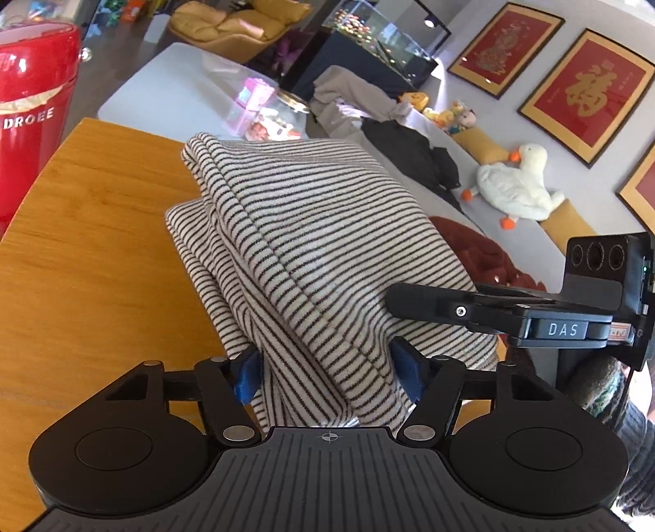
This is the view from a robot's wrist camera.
What's the distance to the wooden table at (90, 262) from the camera position? Answer: Roughly 14 cm.
Not the pixel distance, the real one: how far is the plush goose at (520, 184) from the wooden table at (90, 262)? Answer: Roughly 179 cm.
For the plush goose at (520, 184) and point (118, 386), whose distance to the camera is larger? Answer: The plush goose at (520, 184).
Estimate the camera's range to point (467, 109). Answer: Roughly 189 cm.
